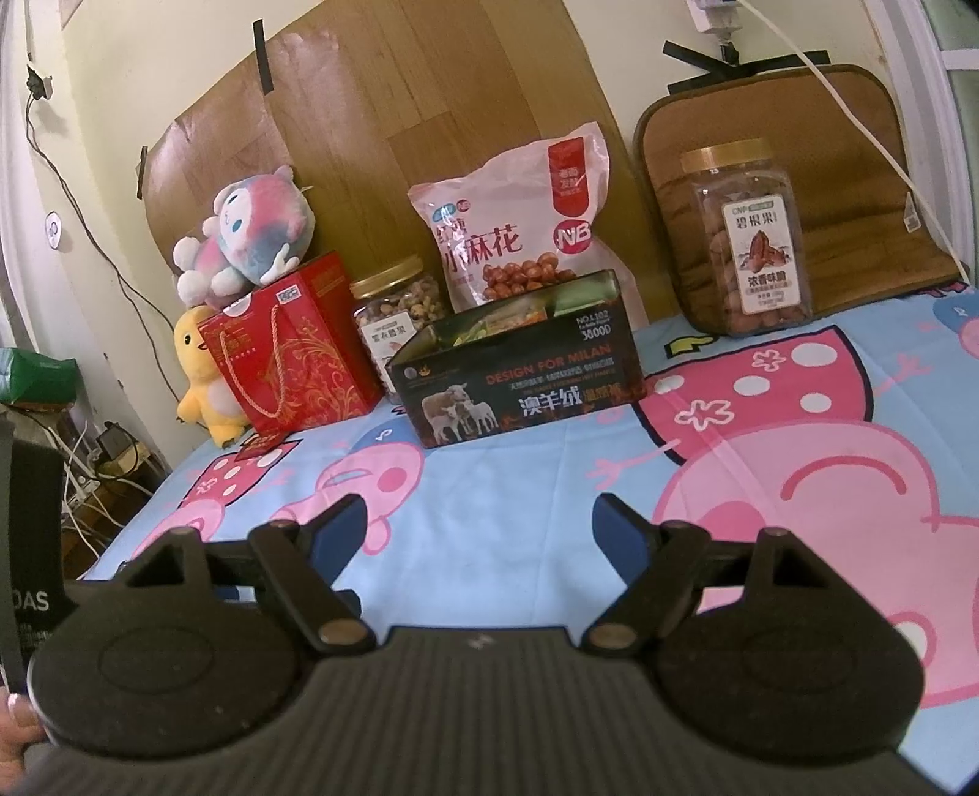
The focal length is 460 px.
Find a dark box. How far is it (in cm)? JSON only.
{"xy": [521, 380], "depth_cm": 36.1}
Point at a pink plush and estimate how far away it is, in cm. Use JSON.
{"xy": [244, 239], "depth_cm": 48.7}
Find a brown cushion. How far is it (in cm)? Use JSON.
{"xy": [795, 153], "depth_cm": 37.0}
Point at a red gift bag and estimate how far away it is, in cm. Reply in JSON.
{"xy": [287, 362], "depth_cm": 54.1}
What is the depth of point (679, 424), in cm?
29.8
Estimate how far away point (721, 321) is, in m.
0.38
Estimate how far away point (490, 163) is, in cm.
48.8
